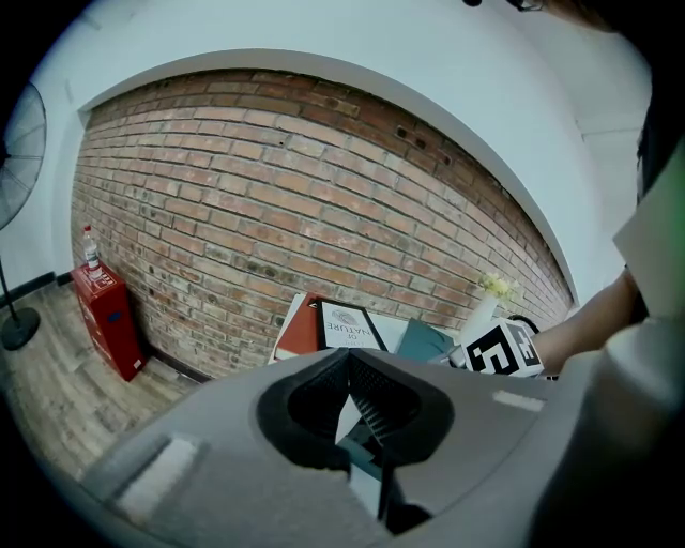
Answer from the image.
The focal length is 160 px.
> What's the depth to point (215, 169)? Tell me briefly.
The camera is 39.4 cm from point (215, 169).
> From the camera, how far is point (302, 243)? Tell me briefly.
It's 49.6 cm away.
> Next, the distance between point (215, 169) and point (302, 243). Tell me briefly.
I'd say 39.2 cm.
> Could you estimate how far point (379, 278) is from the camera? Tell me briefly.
About 55.8 cm.
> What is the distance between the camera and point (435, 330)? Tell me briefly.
I'd say 44.9 cm.
